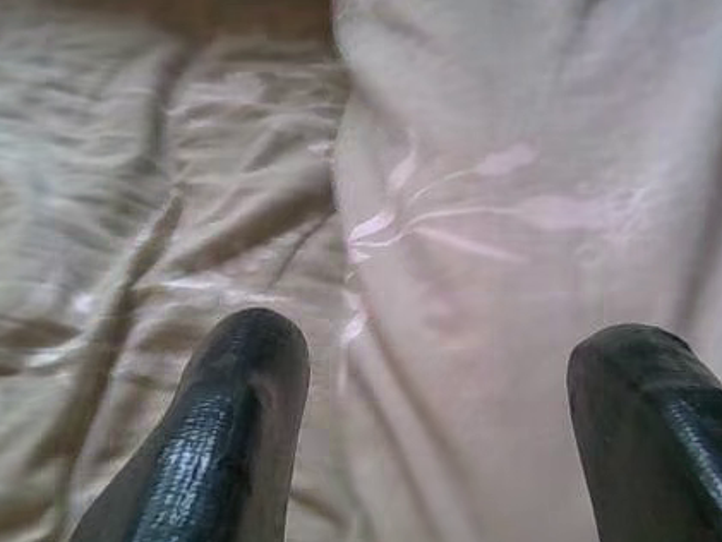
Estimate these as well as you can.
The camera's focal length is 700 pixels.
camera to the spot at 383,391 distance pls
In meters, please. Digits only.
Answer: 0.280
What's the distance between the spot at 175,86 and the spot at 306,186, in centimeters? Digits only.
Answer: 13.6
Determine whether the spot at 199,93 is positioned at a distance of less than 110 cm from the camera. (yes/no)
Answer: Yes.
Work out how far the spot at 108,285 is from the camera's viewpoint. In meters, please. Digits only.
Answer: 0.390
